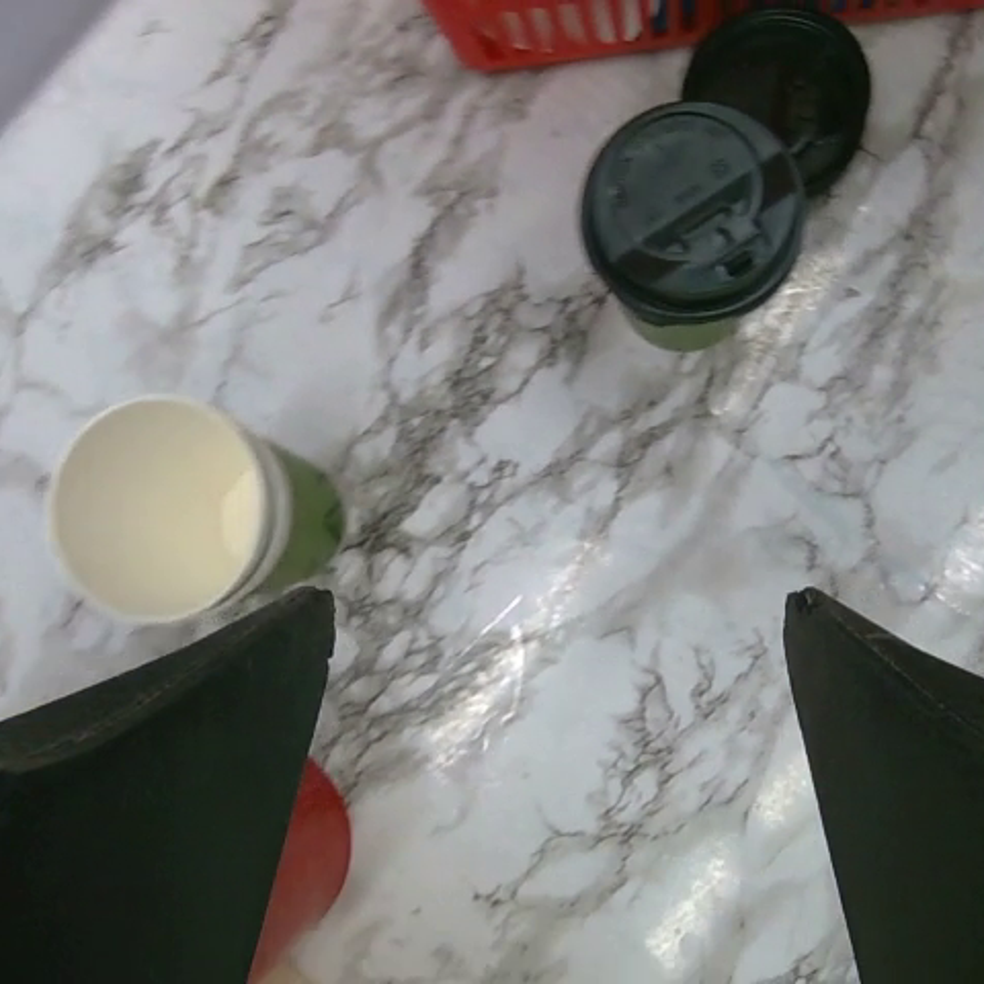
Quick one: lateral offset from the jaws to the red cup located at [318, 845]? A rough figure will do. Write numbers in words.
left: twelve centimetres

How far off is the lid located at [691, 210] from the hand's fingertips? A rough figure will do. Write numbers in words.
twenty-one centimetres

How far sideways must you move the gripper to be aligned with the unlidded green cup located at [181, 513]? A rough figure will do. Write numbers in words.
left: eighteen centimetres

